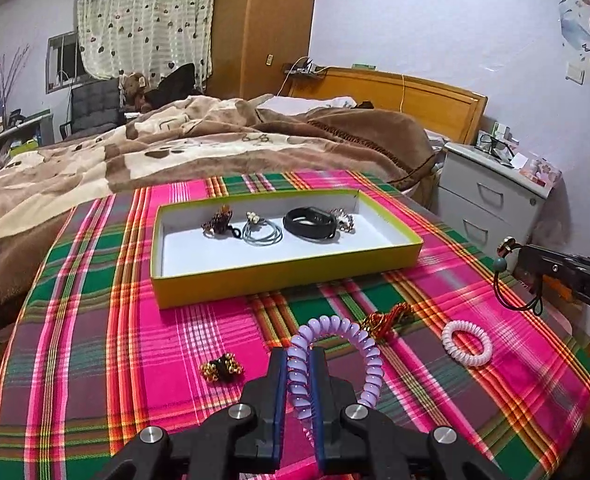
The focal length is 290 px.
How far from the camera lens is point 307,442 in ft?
0.461

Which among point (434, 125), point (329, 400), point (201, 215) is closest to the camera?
point (329, 400)

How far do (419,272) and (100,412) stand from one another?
1.097 feet

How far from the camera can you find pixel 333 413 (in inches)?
2.78

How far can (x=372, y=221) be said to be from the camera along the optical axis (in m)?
0.391

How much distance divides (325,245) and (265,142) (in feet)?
2.536

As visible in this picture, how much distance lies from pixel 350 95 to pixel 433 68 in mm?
570

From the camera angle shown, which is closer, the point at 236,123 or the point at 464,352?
the point at 464,352

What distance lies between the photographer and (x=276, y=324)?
0.735 ft

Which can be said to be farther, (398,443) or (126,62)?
(126,62)

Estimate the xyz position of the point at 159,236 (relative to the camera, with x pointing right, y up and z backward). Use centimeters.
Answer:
(-15.2, 0.7, -29.9)

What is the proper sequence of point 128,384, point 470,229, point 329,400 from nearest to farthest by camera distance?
point 329,400 → point 128,384 → point 470,229

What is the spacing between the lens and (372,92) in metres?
1.505

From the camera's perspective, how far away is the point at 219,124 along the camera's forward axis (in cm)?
111.9

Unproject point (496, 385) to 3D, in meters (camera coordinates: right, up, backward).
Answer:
(0.173, -0.116, -0.176)

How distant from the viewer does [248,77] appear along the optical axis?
1.856 m

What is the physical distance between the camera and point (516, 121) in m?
0.946

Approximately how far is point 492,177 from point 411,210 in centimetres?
56.8

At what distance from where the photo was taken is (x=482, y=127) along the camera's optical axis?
1.099 meters

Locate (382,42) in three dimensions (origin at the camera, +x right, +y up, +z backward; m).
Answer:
(0.518, 1.246, -1.412)

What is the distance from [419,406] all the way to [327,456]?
0.147m

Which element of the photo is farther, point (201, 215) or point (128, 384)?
point (201, 215)

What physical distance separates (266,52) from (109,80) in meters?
1.318
